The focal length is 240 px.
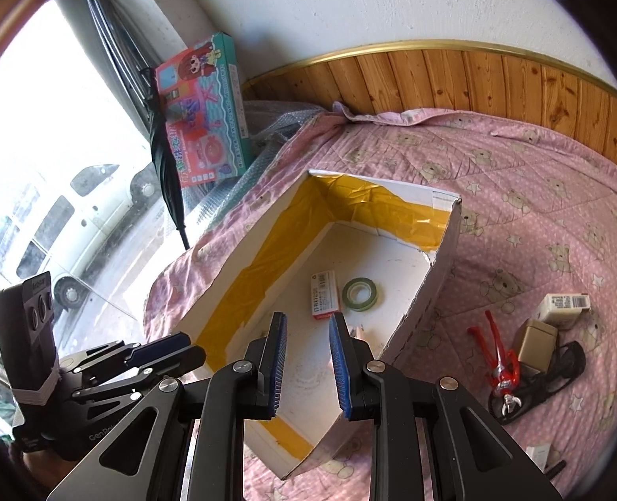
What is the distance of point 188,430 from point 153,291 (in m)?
0.552

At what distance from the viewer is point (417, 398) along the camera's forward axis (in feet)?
0.202

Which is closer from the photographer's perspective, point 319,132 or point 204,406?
point 204,406

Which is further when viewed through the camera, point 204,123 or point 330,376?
point 204,123

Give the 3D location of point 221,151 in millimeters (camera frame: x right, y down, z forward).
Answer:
(-263, -306, 670)

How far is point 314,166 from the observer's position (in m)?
0.569

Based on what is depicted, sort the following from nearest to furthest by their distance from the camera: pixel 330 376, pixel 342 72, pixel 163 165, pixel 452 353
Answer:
pixel 452 353 → pixel 330 376 → pixel 342 72 → pixel 163 165

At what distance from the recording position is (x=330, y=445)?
0.155 m

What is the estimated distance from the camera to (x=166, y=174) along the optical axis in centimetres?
58.9

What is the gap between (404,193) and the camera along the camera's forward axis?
0.268 m

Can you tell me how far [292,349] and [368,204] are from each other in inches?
8.99

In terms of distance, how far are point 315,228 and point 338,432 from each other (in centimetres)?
31.2

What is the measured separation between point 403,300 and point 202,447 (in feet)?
0.987

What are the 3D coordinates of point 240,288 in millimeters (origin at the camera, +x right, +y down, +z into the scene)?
(-95, 53, 330)

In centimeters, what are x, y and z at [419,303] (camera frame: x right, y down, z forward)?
(9.2, 4.3, 18.3)

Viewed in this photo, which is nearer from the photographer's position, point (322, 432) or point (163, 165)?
point (322, 432)

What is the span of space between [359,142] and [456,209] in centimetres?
40.7

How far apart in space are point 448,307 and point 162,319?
0.552 meters

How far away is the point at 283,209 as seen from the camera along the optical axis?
13.60 inches

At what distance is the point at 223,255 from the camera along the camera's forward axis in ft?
1.635

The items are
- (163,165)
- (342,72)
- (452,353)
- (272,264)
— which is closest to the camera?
(452,353)

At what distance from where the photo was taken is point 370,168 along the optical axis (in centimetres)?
46.8

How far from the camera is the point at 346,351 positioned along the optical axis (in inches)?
3.48
